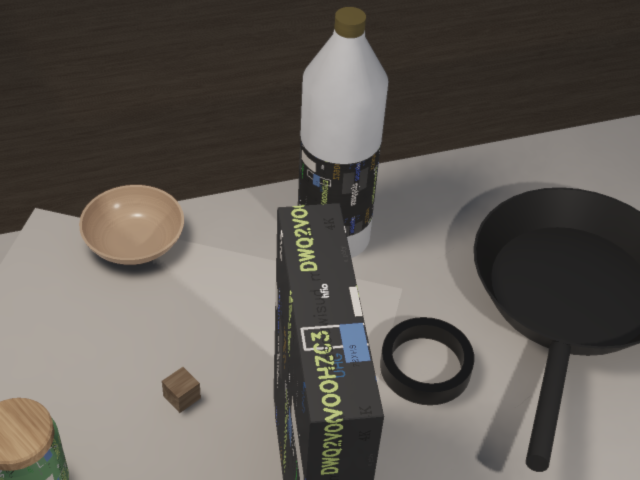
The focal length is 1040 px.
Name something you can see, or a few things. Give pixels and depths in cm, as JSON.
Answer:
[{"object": "bowl", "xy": [131, 224], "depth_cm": 123.5}]

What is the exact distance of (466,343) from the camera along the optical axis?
1113mm

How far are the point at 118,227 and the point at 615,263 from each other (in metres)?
0.59

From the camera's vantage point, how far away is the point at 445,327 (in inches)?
44.33

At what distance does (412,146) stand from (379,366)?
1.51 metres

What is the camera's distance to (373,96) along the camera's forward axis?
41.39 inches

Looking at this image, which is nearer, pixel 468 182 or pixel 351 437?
pixel 351 437

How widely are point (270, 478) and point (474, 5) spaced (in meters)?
2.22

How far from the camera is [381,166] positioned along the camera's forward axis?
132.8 cm

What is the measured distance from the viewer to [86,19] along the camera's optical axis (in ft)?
9.39

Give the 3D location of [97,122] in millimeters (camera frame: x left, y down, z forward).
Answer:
(549, -290, 2579)

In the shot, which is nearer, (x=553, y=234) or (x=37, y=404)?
(x=37, y=404)

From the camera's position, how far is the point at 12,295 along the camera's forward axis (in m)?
1.16

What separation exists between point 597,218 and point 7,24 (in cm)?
204.8

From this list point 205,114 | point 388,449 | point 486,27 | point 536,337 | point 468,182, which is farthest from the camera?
point 486,27

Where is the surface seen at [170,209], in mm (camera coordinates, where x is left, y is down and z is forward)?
(176, -36, 1229)

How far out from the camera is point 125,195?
4.062 feet

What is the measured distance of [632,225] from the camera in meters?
1.24
